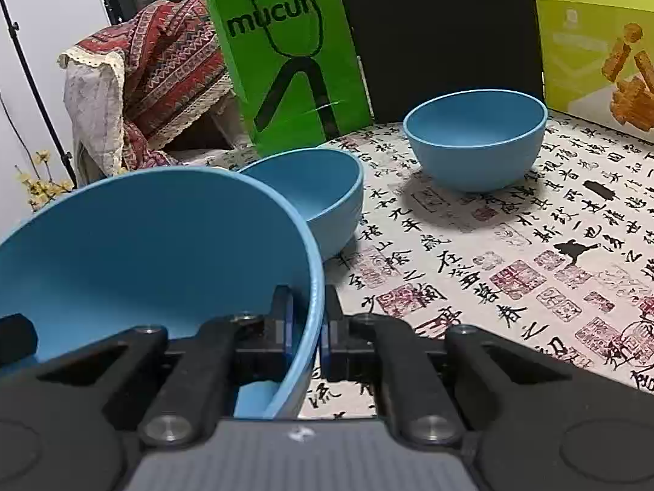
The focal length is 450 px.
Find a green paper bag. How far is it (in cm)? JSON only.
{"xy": [276, 14], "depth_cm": 56.6}
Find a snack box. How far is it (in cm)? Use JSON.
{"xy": [615, 30], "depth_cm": 39.7}
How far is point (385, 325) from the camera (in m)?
0.096
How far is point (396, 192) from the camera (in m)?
0.481
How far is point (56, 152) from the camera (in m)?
1.654
